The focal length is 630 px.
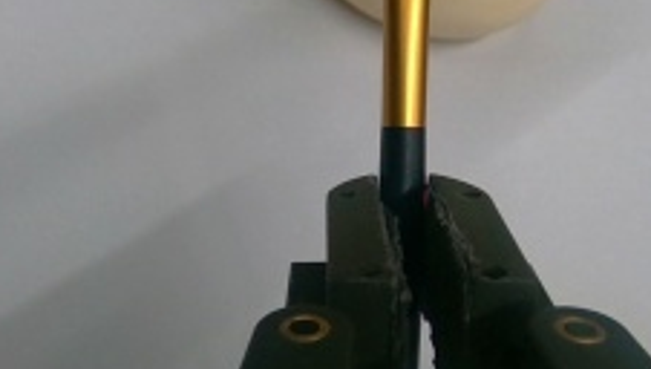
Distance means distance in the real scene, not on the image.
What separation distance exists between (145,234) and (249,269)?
1.19 inches

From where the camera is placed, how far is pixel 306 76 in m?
0.207

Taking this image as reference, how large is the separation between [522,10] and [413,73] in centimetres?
14.2

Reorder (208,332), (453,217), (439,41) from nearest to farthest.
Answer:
(453,217) < (208,332) < (439,41)

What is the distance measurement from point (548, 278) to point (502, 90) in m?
0.069

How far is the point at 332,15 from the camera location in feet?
0.720

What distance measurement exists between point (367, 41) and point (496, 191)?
6.8cm

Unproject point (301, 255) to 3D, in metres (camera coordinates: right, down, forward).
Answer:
(-0.007, 0.020, 0.182)

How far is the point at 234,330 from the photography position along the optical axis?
0.170 metres

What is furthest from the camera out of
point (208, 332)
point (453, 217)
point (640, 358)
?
point (208, 332)

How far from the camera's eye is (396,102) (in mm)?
93

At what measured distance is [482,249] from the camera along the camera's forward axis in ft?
0.267

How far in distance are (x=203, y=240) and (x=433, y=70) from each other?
0.101m

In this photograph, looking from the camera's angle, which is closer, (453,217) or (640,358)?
(640,358)

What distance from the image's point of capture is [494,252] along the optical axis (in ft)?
0.266

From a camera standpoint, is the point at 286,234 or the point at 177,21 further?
the point at 177,21

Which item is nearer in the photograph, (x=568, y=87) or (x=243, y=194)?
(x=243, y=194)

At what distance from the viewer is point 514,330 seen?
7.5 centimetres

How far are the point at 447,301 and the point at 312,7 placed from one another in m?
0.159

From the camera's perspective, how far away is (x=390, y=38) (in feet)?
0.302

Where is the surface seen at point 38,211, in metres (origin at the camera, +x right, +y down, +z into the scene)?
(-0.077, 0.007, 0.172)

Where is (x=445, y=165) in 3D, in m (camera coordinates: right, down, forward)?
(0.040, -0.006, 0.205)

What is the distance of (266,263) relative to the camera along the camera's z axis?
0.179 m
